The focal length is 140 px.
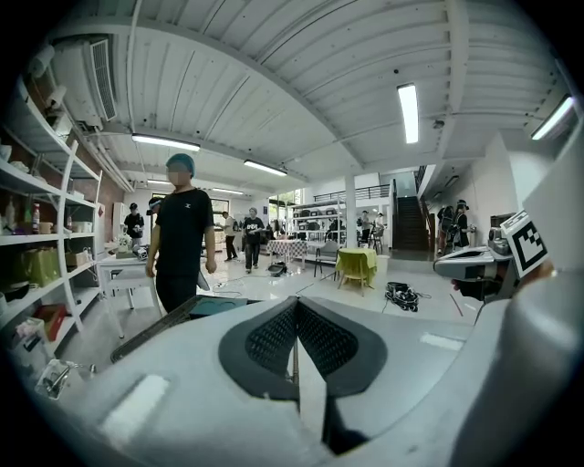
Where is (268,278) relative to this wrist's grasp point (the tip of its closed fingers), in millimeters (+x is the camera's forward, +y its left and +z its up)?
(2720, 552, -999)

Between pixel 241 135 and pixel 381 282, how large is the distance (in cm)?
397.8

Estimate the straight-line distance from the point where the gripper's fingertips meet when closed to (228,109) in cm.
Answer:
258.4

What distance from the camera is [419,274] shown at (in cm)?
245.9

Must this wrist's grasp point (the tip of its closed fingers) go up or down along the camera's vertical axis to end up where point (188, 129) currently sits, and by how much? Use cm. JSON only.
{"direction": "up", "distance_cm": 185.0}

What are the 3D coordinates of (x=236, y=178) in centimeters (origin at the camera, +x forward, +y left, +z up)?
(431.3, 194.3, 174.7)

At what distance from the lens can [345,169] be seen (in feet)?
12.01

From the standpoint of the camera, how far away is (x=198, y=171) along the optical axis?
3.52 metres

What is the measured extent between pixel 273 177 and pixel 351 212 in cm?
272.2

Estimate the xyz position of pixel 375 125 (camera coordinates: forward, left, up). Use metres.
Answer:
(1.847, -1.414, 1.820)

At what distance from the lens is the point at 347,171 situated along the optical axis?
363.4cm

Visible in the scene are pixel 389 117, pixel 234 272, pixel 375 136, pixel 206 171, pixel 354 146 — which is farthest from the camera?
pixel 206 171

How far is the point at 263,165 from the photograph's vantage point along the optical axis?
2.89 m

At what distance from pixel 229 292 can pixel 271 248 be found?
1658 mm

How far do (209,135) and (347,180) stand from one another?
353.7 centimetres

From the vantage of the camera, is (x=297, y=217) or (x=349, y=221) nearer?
(x=349, y=221)

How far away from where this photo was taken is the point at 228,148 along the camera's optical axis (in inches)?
100.71

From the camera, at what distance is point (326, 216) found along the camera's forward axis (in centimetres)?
370.8

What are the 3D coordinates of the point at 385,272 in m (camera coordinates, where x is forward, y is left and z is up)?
(2.908, -2.215, -1.036)

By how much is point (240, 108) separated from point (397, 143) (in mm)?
3077

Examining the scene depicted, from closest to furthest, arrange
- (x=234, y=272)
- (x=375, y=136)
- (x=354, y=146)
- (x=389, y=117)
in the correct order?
1. (x=389, y=117)
2. (x=375, y=136)
3. (x=354, y=146)
4. (x=234, y=272)

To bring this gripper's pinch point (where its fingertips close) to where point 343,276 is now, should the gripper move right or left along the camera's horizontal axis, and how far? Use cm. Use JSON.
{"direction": "right", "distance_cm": 85.4}

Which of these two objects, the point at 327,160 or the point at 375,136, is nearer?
the point at 375,136

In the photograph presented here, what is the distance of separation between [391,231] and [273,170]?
180.91 inches

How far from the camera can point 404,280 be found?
227.7 cm

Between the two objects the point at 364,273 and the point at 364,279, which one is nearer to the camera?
the point at 364,273

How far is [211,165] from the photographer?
3.27 m
